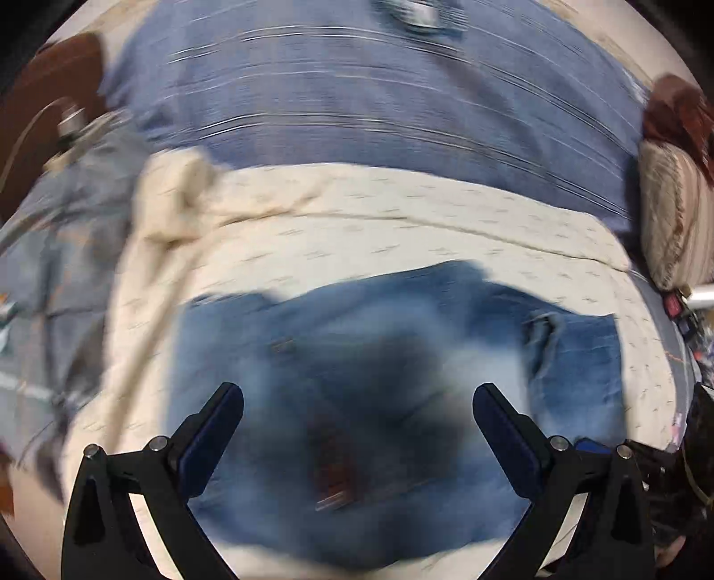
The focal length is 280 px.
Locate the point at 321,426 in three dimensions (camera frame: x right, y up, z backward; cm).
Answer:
(-2.1, -7.6, -16.0)

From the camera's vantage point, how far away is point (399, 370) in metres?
0.185

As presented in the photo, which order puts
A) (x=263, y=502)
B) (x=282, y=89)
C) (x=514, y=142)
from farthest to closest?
1. (x=514, y=142)
2. (x=282, y=89)
3. (x=263, y=502)

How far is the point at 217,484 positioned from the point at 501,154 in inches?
21.23

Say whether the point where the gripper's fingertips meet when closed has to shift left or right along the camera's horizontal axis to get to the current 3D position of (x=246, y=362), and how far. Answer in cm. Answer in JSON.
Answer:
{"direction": "left", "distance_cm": 7.2}

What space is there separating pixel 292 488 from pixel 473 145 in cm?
48.1

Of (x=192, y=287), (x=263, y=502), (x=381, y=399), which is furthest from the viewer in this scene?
(x=192, y=287)

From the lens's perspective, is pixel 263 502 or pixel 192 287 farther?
pixel 192 287

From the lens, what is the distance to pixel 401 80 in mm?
295

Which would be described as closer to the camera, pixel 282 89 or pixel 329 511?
pixel 329 511

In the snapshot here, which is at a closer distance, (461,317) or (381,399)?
(381,399)

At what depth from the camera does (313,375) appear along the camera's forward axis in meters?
0.173

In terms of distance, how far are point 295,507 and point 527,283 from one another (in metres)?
0.322

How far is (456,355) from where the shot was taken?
19.5 centimetres

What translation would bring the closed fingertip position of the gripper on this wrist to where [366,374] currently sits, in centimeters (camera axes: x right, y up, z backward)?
(0.8, -1.1, -5.0)

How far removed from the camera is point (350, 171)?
0.372m

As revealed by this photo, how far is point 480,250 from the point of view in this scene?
30.7cm

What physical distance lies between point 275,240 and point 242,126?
0.711 ft

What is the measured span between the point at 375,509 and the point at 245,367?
126mm

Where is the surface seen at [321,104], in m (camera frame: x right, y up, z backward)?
(-0.050, 0.294, -0.317)

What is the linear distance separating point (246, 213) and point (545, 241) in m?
0.420

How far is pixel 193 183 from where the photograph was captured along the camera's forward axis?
0.272m

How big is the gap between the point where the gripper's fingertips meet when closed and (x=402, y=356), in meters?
0.068

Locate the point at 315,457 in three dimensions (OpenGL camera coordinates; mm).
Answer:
(-25, -94, -151)

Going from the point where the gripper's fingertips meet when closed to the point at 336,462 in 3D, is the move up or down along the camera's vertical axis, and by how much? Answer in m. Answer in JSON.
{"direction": "down", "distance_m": 0.063}

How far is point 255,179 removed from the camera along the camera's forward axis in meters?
0.341

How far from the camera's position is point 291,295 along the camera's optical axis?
25.8 cm
